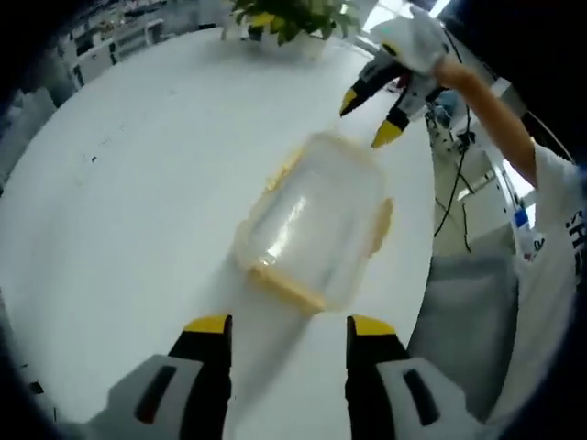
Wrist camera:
the point at x=443, y=242 depth from viewpoint: 1493 millimeters
3D distance between the point at x=441, y=250 and the point at x=411, y=281: 1749 millimeters
range the point at x=384, y=104 to the point at x=399, y=111: 433 millimeters
nearest to cam (the point at x=411, y=281|the point at x=441, y=250): The point at x=411, y=281
